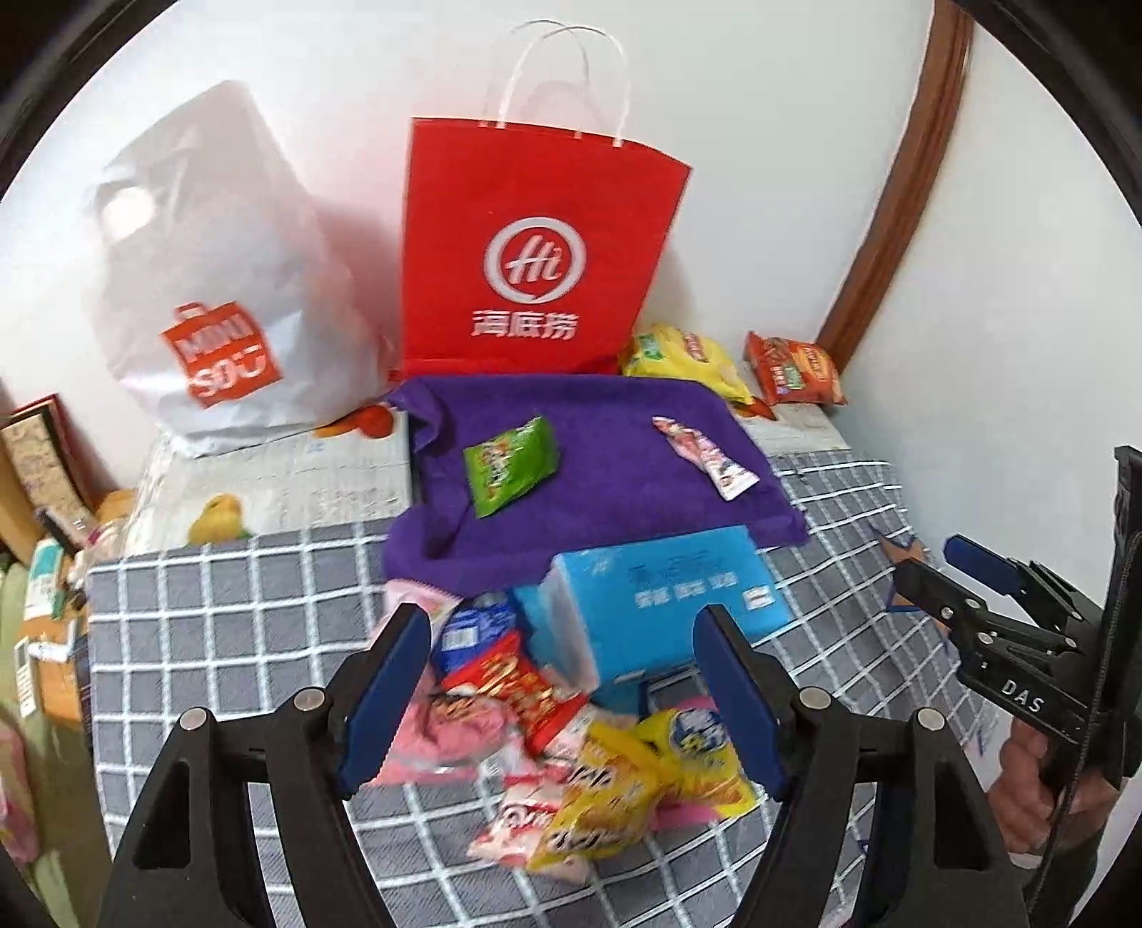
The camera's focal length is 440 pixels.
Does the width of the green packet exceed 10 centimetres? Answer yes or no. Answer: no
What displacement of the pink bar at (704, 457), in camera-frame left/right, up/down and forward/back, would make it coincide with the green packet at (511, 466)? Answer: 17.6 centimetres left / 1.5 centimetres down / 8.4 centimetres back
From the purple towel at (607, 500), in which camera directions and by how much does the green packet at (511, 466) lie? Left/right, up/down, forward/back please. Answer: 7.7 centimetres left / 2.6 centimetres up / 4.4 centimetres back
